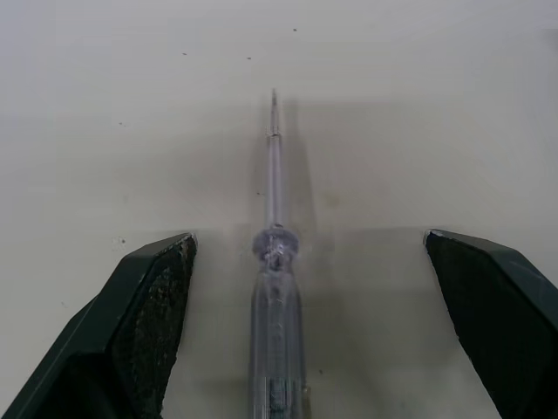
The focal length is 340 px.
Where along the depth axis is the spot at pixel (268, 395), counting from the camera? 7.5cm.
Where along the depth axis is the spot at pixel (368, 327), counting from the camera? 9.4cm.
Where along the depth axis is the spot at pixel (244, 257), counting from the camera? 10.3cm.
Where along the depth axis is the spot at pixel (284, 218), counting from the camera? 10.8cm.
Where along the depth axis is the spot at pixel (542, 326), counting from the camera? 6.0cm.
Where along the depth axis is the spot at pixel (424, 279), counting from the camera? 10.0cm.
